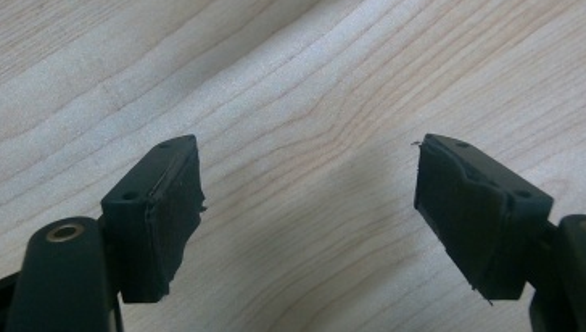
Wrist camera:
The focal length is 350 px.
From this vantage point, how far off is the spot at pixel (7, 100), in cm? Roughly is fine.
12 centimetres
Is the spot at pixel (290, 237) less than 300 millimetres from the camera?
yes
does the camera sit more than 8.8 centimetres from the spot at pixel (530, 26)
yes
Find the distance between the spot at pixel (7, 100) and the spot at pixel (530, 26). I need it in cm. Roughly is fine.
19 centimetres
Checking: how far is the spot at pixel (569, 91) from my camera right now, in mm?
122 millimetres
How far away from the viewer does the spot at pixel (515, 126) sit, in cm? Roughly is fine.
12 centimetres
